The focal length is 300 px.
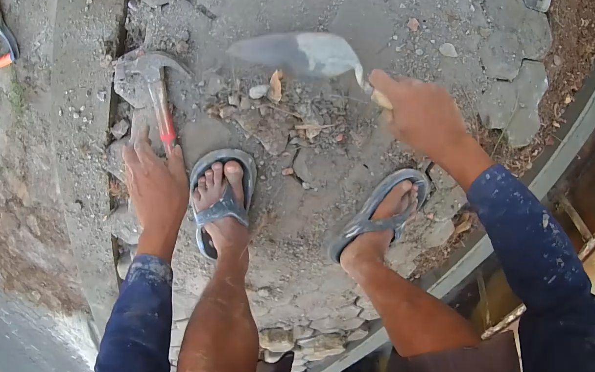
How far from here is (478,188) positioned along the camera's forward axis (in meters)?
0.281

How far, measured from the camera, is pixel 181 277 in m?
0.725

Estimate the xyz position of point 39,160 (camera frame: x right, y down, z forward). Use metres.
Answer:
(-0.877, -0.126, 0.751)

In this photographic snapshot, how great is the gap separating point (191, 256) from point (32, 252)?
1115mm

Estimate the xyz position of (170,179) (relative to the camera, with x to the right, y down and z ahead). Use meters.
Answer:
(-0.160, -0.012, 0.360)

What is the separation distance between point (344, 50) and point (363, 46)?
0.081 m

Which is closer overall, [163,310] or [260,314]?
[163,310]

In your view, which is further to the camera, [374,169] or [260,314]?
[260,314]

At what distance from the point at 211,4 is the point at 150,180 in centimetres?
25.9

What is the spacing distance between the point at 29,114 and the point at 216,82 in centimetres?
75.4

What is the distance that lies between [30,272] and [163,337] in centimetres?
155.3

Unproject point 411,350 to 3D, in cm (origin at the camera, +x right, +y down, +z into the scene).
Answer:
(15.4, 21.0, 33.3)

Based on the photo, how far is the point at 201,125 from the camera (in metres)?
0.485

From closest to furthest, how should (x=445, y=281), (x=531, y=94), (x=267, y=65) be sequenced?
(x=267, y=65), (x=531, y=94), (x=445, y=281)

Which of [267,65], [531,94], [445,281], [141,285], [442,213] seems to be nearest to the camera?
[141,285]

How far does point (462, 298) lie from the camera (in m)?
1.497

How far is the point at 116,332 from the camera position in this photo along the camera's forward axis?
0.252 meters

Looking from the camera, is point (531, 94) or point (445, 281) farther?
point (445, 281)

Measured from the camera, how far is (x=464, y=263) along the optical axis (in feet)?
2.685

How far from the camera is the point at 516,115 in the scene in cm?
47.3

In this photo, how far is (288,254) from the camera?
2.237 ft

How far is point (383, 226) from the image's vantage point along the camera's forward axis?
1.818 ft

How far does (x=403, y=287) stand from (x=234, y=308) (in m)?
0.266
